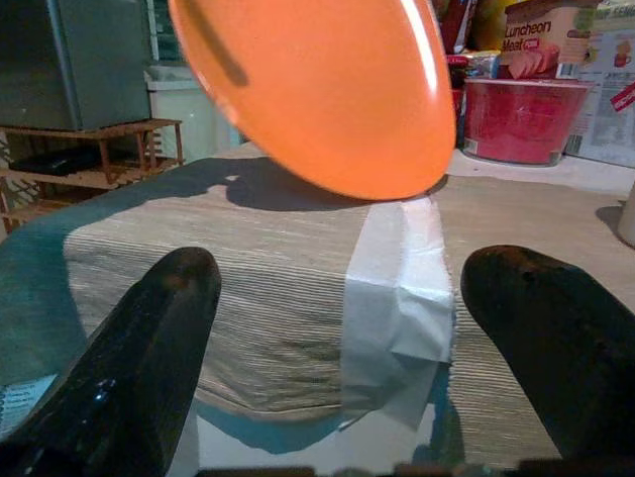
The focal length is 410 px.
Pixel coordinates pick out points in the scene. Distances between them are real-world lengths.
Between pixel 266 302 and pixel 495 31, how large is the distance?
0.52 m

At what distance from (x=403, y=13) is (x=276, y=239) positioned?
24.0 centimetres

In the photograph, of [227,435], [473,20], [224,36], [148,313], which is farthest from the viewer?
[473,20]

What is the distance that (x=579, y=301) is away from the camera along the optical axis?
0.07 metres

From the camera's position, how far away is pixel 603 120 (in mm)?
471

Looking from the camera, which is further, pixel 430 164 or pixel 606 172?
pixel 606 172

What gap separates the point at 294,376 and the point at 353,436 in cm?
6.8

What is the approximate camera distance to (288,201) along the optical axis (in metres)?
0.28

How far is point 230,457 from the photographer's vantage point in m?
0.28

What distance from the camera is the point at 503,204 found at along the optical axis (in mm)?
298

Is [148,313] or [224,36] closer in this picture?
[148,313]

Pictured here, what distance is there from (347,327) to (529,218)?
162mm

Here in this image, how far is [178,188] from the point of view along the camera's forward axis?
29.3 centimetres

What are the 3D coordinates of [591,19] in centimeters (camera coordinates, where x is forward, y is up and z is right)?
(39.3, 21.5, 26.9)

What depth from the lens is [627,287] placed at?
0.18 m

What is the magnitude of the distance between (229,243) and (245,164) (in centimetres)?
17.8

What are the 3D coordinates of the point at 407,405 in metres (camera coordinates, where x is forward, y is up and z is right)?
(0.210, -0.087, 0.046)

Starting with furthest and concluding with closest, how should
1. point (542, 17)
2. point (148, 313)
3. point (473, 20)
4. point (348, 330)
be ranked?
point (473, 20) → point (542, 17) → point (348, 330) → point (148, 313)

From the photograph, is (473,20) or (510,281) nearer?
(510,281)

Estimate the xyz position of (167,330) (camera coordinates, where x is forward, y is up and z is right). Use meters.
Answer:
(0.070, -0.016, -0.026)

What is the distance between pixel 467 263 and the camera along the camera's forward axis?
10.1cm

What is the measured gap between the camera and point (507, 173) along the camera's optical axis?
41.0 cm

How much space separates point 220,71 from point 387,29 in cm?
16.2
